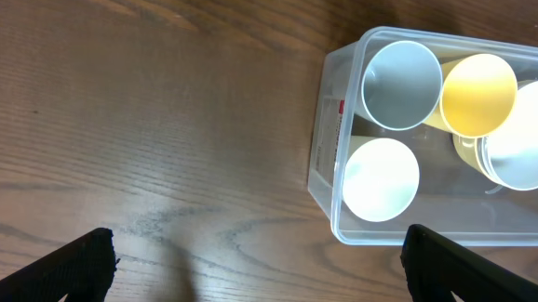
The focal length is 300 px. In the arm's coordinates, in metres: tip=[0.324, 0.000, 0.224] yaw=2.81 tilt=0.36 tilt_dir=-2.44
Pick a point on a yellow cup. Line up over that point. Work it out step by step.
Yellow cup: pixel (478, 94)
Where the gripper would land: (210, 134)
Gap right in the image ≈ 0.255 m
Gap up in the image ≈ 0.048 m
Image right, in the arm's axes = (cos(yaw), sin(yaw)) = (cos(2.81), sin(2.81)) = (-0.946, 0.326)
Image up, in the arm's axes = (-sin(yaw), cos(yaw)) = (-0.326, -0.946)
Move = gap right × image right + gap up × image up = 0.255 × (-0.946, 0.326) + 0.048 × (-0.326, -0.946) = (-0.257, 0.038) m
Goal = tip + move = (0.324, 0.000) + (-0.257, 0.038) = (0.067, 0.038) m
Distance to move = √((-0.257)² + 0.038²) = 0.260 m
Already lined up (within 0.02 m)? 0.260 ≥ 0.02, so no
